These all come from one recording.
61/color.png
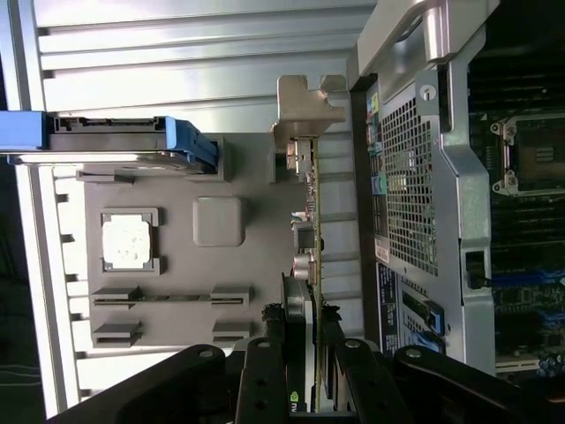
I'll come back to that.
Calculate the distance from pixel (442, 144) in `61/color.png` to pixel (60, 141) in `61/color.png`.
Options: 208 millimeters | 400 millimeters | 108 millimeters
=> 208 millimeters
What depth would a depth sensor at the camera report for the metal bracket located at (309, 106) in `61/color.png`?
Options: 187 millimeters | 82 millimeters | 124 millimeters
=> 124 millimeters
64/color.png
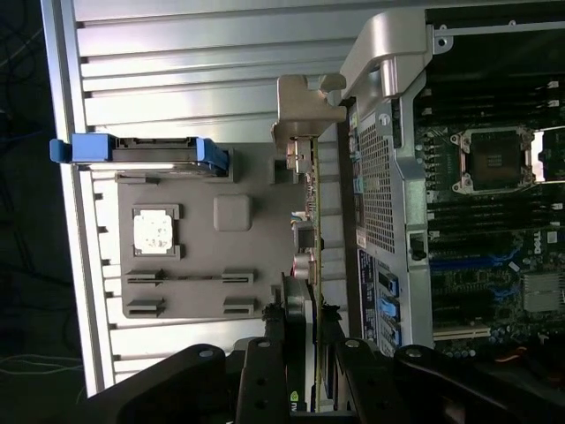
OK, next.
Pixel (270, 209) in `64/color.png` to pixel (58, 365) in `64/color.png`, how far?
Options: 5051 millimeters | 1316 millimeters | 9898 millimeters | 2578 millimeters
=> 1316 millimeters
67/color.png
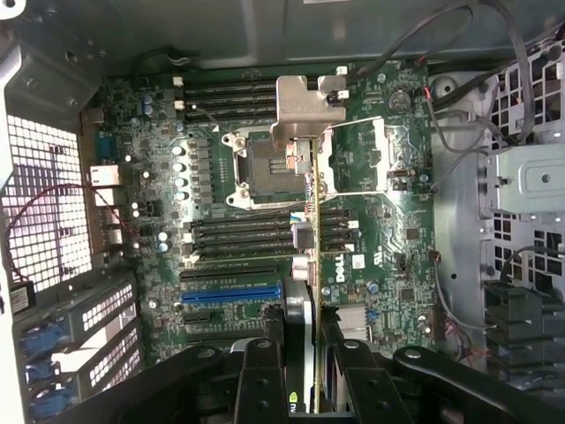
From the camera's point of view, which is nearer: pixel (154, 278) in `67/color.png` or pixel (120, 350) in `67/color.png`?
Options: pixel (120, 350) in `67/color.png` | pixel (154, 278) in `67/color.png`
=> pixel (120, 350) in `67/color.png`
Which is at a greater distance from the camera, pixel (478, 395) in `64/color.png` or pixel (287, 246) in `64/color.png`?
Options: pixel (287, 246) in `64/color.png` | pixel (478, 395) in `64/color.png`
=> pixel (287, 246) in `64/color.png`
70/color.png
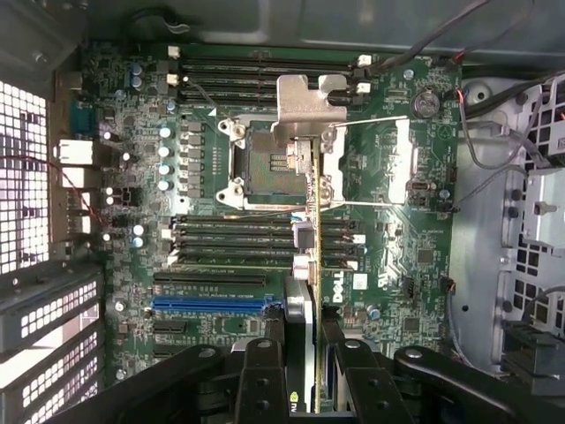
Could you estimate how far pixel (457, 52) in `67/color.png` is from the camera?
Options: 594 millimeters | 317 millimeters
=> 317 millimeters
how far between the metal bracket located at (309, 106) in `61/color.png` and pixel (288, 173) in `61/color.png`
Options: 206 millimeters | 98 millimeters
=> 206 millimeters
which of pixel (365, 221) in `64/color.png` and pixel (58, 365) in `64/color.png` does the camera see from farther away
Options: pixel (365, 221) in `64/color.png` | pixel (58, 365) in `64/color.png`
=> pixel (58, 365) in `64/color.png`
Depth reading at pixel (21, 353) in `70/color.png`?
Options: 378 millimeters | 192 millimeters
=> 192 millimeters
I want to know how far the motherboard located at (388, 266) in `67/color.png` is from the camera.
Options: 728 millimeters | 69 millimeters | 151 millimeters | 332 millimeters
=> 332 millimeters
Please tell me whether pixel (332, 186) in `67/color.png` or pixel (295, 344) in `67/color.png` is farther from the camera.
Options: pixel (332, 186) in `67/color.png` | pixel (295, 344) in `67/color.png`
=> pixel (332, 186) in `67/color.png`
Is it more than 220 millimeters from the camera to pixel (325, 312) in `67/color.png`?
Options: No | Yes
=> No
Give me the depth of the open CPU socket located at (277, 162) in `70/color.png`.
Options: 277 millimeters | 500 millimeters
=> 277 millimeters
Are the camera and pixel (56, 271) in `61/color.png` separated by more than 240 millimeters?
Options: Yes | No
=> Yes
